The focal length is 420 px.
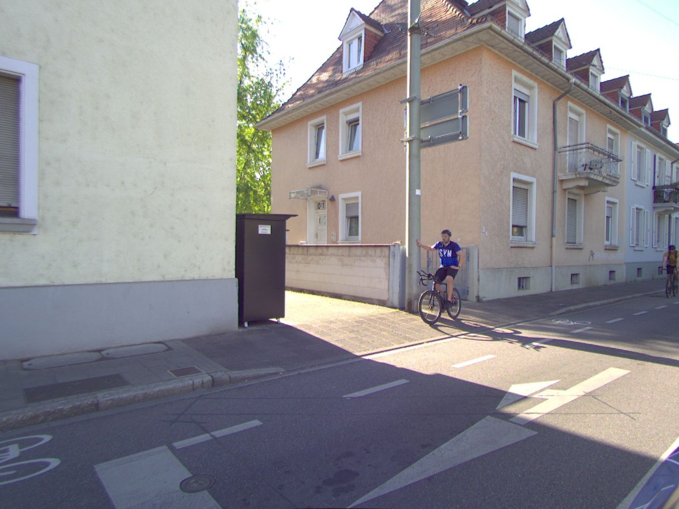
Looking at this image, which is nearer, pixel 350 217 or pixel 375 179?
pixel 375 179

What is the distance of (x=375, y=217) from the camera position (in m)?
15.3

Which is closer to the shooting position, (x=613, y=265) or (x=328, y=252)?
(x=328, y=252)

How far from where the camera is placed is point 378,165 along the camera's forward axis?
598 inches

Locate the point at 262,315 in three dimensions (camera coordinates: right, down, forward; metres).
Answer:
(-1.40, 1.06, 7.60)

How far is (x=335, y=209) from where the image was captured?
1714cm

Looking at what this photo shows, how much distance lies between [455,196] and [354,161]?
4.87 metres

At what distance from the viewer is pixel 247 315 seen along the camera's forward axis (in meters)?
7.39

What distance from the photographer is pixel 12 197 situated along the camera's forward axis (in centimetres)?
540

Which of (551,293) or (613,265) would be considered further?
(613,265)

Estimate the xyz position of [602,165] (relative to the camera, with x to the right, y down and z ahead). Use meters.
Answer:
(9.64, -3.14, 15.38)

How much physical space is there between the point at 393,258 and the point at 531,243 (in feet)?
20.8

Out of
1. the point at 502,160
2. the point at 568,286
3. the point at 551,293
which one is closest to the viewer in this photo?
the point at 502,160

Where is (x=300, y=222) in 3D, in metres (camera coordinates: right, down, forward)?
(-1.79, -1.38, 19.09)

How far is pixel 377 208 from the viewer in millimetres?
15266

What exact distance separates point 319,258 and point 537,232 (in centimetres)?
756

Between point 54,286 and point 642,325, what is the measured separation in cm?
1063

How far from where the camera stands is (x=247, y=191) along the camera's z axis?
27.6m

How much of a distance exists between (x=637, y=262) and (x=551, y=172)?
10.2 metres

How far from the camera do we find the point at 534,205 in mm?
14239

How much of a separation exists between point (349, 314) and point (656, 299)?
1121 cm

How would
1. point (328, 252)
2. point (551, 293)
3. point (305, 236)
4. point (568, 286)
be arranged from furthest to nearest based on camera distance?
point (305, 236) > point (568, 286) > point (551, 293) > point (328, 252)

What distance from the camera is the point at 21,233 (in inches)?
211
